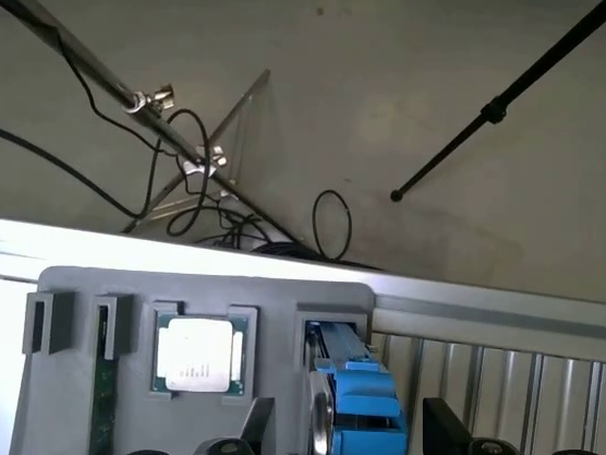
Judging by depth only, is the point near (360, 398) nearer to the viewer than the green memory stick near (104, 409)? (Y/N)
Y.
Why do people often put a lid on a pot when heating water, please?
A lid traps heat, so the water boils sooner.
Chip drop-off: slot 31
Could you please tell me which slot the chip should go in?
The chip should go in slot 31.
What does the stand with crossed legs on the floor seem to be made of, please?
It seems to be made of metal.
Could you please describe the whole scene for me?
A grey holder with slots sits on a pale ridged surface, carrying a square computer chip, a narrow green board and a bright blue item. Dark gripper parts show along the bottom edge. Beyond the surface, metal stand legs, a black pole and tangled black cables can be seen on a plain floor.
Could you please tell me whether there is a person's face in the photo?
No, there is no person's face in the photo.
